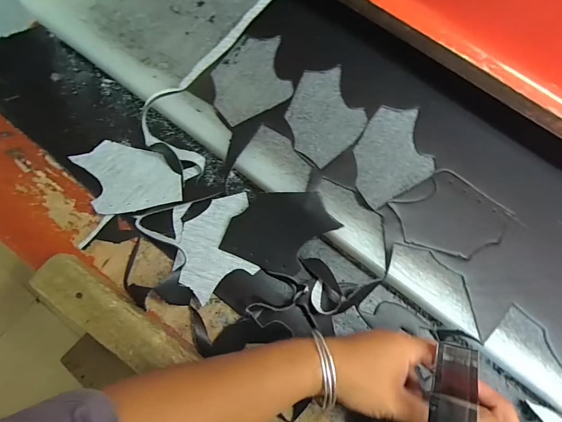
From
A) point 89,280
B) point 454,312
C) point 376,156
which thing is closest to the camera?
point 89,280

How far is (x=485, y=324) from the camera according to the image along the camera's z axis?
0.361 m

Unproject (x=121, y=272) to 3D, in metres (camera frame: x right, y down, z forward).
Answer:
(-0.182, 0.070, 0.373)

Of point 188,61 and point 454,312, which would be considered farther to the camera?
point 188,61

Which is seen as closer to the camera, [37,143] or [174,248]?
[174,248]

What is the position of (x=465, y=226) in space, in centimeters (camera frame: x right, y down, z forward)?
(22.2, 1.8, 39.1)

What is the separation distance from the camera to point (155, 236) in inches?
15.08

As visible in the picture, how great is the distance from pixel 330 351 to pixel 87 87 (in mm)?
454

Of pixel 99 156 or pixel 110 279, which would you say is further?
pixel 99 156

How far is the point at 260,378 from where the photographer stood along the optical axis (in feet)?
0.845

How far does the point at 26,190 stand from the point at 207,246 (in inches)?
8.84

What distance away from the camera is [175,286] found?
0.349 metres

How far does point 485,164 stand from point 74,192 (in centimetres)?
51.5

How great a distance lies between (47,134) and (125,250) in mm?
211

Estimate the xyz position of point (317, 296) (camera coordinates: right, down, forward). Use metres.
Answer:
(0.043, 0.101, 0.386)

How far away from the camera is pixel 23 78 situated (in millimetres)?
439

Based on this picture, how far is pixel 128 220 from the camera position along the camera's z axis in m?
0.388

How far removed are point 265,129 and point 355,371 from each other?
0.290 metres

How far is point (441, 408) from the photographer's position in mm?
240

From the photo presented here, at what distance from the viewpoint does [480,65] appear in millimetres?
377

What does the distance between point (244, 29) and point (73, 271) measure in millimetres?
367

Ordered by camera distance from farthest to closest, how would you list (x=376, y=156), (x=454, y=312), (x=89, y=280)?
(x=376, y=156), (x=454, y=312), (x=89, y=280)

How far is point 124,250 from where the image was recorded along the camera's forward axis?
0.378 metres
